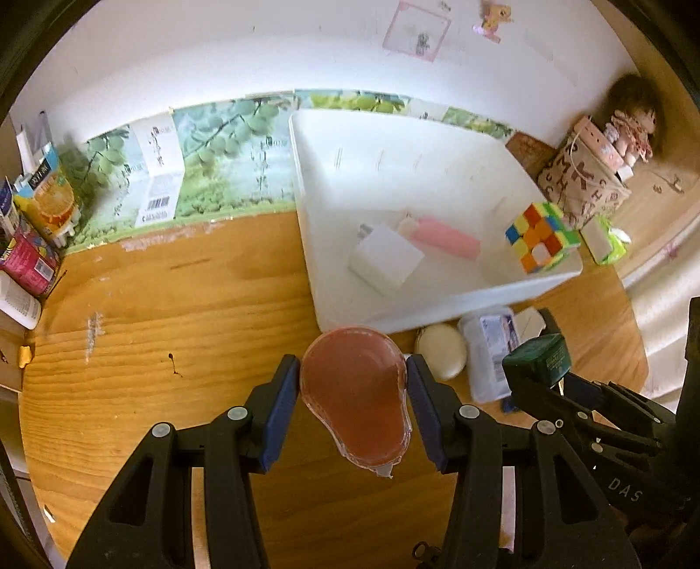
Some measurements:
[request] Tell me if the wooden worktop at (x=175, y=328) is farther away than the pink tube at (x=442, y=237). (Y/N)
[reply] N
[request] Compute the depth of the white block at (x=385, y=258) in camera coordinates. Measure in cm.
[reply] Approx. 24.2 centimetres
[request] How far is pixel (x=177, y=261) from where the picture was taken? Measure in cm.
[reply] Approx. 23.5 centimetres
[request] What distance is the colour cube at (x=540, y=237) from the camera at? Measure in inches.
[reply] Approx. 8.1 inches
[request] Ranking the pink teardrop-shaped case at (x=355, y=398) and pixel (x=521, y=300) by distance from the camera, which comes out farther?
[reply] Pixel (x=521, y=300)
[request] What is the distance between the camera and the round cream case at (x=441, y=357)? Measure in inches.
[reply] Approx. 8.9 inches
